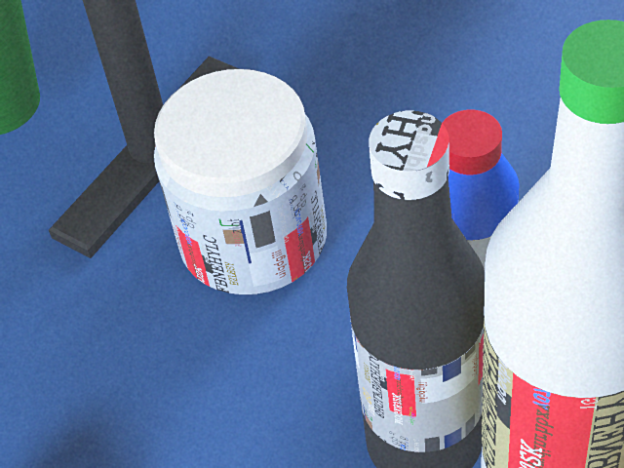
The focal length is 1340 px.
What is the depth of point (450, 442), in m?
0.63
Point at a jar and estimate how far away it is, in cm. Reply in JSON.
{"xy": [241, 180], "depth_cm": 66.9}
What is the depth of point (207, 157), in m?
0.68
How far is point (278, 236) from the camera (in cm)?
70.7
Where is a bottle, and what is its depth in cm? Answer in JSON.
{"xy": [416, 306], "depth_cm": 54.7}
